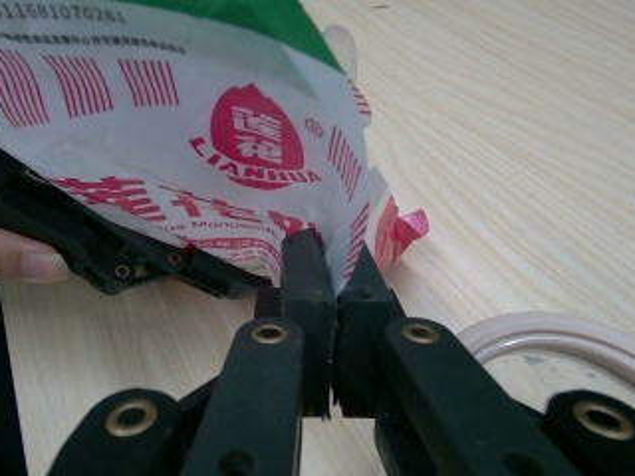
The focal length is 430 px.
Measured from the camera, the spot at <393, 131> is 12 inches away.
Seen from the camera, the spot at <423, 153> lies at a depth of 12 inches.
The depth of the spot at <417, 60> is 14 inches.
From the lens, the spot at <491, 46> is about 15 inches away.
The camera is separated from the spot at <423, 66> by 14 inches.
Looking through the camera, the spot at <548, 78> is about 14 inches away.
